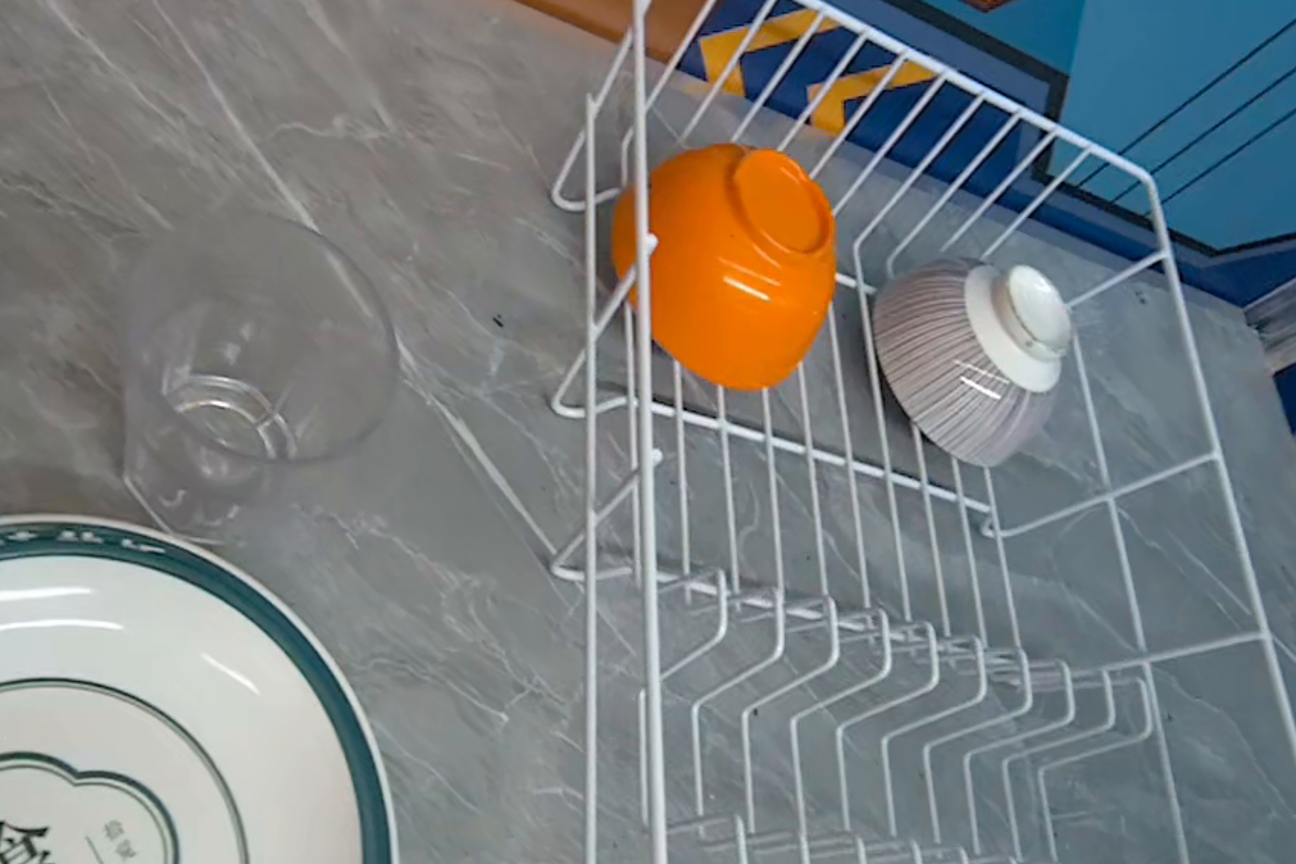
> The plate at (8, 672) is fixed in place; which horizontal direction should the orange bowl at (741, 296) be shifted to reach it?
left
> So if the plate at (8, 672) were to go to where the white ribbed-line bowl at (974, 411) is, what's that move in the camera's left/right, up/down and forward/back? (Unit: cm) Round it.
39 cm to the right, then 10 cm up, then 22 cm forward
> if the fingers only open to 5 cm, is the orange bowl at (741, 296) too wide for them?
yes
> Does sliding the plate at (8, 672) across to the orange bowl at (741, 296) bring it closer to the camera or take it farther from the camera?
farther
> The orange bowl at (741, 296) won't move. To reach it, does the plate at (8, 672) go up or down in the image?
up
